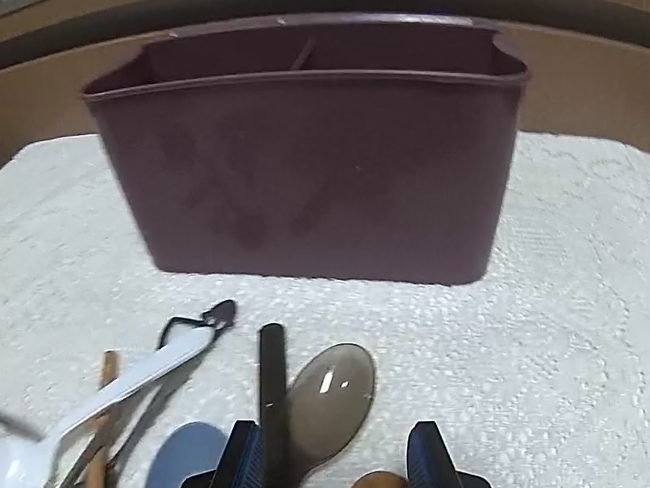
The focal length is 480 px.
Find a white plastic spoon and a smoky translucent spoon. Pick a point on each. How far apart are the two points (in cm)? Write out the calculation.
White plastic spoon: at (9, 475), depth ≈ 16.8 cm
Smoky translucent spoon: at (330, 399), depth ≈ 17.3 cm
Gap in the image plane ≈ 14.6 cm
Depth gap = 17.3 − 16.8 = 0.5 cm
Distance = √(gap in the image plane² + depth gap²) = √(14.6² + 0.5²) = 14.6 cm
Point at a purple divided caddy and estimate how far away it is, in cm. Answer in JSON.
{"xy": [314, 171], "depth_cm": 18.8}
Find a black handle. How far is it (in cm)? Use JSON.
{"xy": [271, 376], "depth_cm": 19.6}
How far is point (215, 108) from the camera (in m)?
0.17
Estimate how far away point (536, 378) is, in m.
0.19
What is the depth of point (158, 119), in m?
0.18
